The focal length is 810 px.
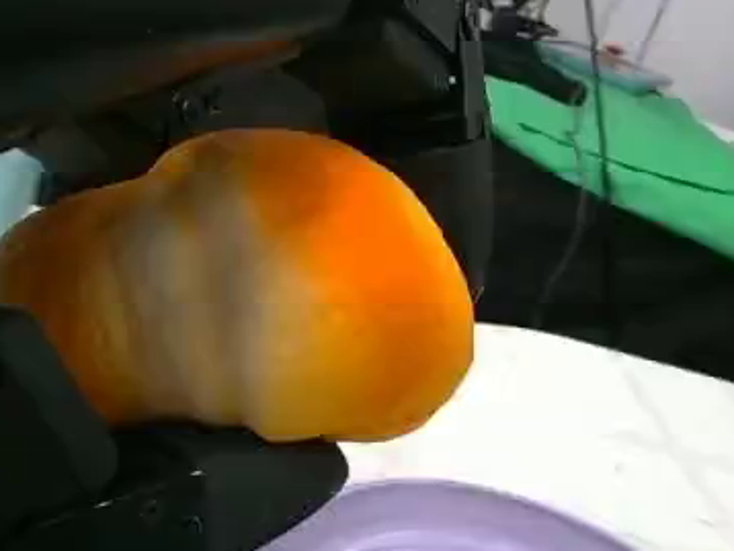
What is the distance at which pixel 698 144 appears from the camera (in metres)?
1.041

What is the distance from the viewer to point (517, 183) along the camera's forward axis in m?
0.717

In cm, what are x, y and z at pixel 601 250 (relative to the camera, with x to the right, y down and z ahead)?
(21.5, -2.3, 74.1)

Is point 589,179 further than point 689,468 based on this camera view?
Yes

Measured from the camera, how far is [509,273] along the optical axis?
74.1cm

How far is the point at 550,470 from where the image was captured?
1.344 ft

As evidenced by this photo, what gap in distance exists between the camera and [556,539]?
0.316 m

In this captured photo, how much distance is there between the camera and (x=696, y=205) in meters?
0.739

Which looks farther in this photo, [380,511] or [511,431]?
[511,431]

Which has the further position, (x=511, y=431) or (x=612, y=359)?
(x=612, y=359)

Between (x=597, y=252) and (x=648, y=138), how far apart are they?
0.268 metres

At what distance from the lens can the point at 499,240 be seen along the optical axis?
2.395 feet

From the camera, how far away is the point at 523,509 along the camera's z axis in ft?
1.042

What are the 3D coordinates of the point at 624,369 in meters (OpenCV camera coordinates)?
(0.177, 0.065, 0.561)

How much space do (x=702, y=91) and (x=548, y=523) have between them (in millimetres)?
2050

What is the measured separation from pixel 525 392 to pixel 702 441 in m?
0.115

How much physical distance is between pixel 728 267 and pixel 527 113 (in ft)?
0.782
